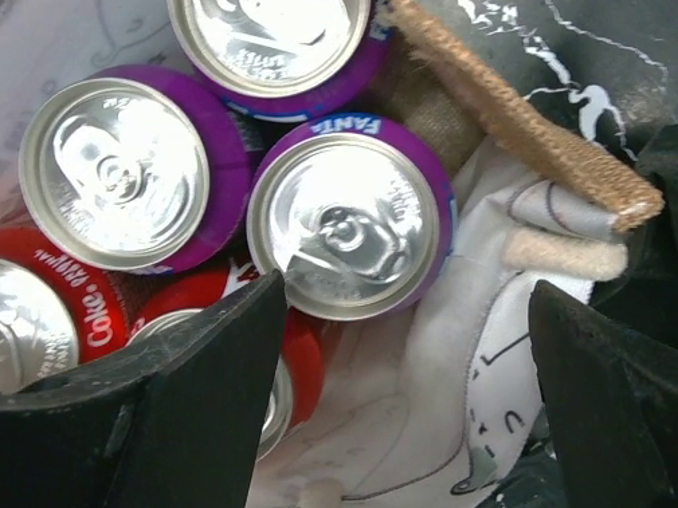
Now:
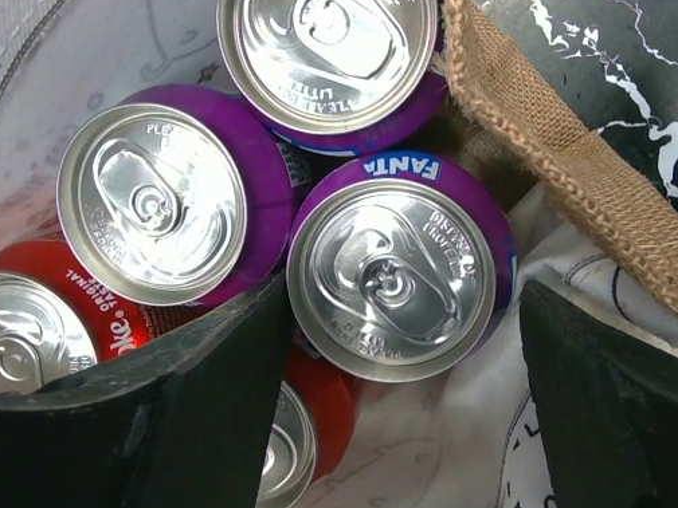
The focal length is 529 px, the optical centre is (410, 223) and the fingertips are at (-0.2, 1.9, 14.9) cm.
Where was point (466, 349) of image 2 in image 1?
[416, 283]
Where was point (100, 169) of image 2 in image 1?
[61, 145]
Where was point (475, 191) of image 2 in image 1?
[415, 142]
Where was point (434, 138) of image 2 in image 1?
[375, 109]
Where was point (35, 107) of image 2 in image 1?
out of view
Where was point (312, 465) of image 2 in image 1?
[288, 412]
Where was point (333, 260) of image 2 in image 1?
[289, 212]
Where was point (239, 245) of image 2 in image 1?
[202, 207]
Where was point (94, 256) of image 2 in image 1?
[62, 231]
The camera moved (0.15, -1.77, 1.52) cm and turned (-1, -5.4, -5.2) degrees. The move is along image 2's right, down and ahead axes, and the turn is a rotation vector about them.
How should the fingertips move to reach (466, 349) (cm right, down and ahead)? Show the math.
Same point in image 1: (416, 283)
Lens distortion: small
Without the rotation = (416, 283) rotated by (1, 5.4, 5.2) degrees = (461, 277)
Shift in y = 277 − 349 = -72 px
Pixels from centre = 277 − 223 = 54 px
Depth = (focal length × move down − pixels from centre × move ahead) ÷ shift = (529 × (-1.77) − 54 × 1.52) ÷ (-72) = (-936.33 − 82.08) ÷ (-72) = -1018.41 ÷ (-72) = 14.1 cm
Right of the camera = (x − centre x) × depth ÷ focal length = (466 − 410) × 14.1 ÷ 529 = 1.5 cm
Down from the camera = (y − centre y) × depth ÷ focal length = (349 − 223) × 14.1 ÷ 529 = 3.4 cm
From the fingertips = (right, down, depth) − fingertips = (1.5, 3.4, 14.1) − (-0.2, 1.9, 14.9) = (1.7, 1.5, -0.8) cm
Between the fingers? yes
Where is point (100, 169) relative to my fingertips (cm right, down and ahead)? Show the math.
Same point in image 1: (61, 145)
Lens distortion: small
Without the rotation = (61, 145) rotated by (1, 5.4, 5.2) degrees = (136, 112)
Shift in y = 112 − 169 = -57 px
Pixels from centre = 112 − 223 = -111 px
Depth = (focal length × move down − pixels from centre × move ahead) ÷ shift = (529 × (-1.77) − (-111) × 1.52) ÷ (-57) = (-936.33 − (-168.72)) ÷ (-57) = -767.61 ÷ (-57) = 13.5 cm
Right of the camera = (x − centre x) × depth ÷ focal length = (100 − 410) × 13.5 ÷ 529 = -7.9 cm
Down from the camera = (y − centre y) × depth ÷ focal length = (169 − 223) × 13.5 ÷ 529 = -1.4 cm
From the fingertips = (right, down, depth) − fingertips = (-7.9, -1.4, 13.5) − (-0.2, 1.9, 14.9) = (-7.7, -3.3, -1.4) cm
Between the fingers? no
